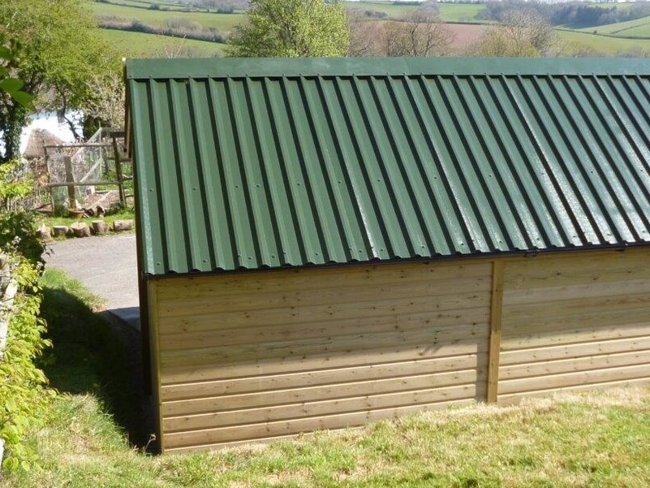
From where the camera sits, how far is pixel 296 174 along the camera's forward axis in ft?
31.4

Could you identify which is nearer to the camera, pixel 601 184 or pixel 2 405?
pixel 2 405

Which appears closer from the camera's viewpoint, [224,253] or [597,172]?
[224,253]

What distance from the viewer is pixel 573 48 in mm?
72771

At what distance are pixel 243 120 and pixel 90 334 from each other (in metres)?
4.55

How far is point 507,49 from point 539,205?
52678 millimetres

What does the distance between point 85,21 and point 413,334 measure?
27.8 metres

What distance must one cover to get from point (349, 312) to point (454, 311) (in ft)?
4.22

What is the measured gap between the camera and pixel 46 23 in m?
30.0

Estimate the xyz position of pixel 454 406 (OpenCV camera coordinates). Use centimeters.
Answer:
(158, 198, 964)

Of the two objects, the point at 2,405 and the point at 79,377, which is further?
the point at 79,377

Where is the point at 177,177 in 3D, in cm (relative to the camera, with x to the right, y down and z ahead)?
(-168, -76, 925)

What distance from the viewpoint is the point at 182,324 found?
8.75m

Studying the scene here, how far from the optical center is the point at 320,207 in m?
9.26

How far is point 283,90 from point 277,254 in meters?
2.80

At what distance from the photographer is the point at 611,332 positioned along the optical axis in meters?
9.98

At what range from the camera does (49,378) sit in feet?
32.7

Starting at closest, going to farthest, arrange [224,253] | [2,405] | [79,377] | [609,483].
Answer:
[2,405] < [609,483] < [224,253] < [79,377]

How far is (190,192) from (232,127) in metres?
1.24

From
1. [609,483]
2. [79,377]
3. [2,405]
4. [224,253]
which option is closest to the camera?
[2,405]

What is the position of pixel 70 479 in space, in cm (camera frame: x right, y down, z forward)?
(-211, 196, 678)

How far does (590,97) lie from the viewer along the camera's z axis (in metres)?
11.2

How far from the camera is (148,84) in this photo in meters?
10.1
